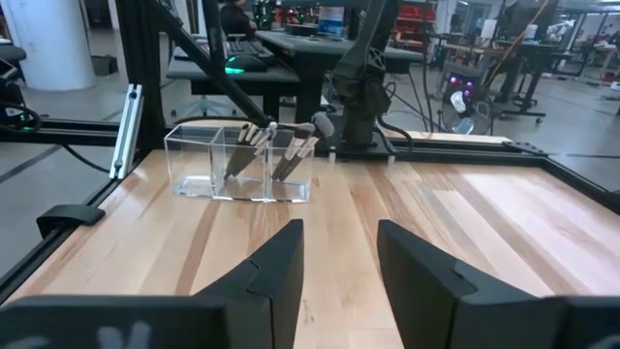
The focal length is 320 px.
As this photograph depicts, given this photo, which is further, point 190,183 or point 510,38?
point 510,38

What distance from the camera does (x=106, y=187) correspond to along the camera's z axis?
41.0 cm

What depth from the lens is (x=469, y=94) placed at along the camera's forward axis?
3.373 meters

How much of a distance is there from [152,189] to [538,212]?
53.8 cm

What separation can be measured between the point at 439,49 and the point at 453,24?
0.329 metres

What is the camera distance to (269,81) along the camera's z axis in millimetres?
858

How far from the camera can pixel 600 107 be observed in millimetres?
4511

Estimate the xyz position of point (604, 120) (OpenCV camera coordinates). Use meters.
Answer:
(4.068, -0.774, 4.335)

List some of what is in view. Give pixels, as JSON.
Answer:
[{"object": "clear container", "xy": [242, 162]}]

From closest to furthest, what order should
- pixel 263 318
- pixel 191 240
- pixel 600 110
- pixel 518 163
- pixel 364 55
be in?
pixel 263 318
pixel 191 240
pixel 364 55
pixel 518 163
pixel 600 110

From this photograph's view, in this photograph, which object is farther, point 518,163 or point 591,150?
point 591,150

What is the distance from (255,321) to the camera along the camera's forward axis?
4.8 centimetres

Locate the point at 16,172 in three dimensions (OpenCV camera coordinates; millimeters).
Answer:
(-1774, -27, 1882)

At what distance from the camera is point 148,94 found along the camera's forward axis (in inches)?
19.13

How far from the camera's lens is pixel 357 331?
253mm

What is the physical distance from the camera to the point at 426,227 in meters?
0.392

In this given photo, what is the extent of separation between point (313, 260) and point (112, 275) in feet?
0.607

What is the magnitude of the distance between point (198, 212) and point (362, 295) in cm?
21.4
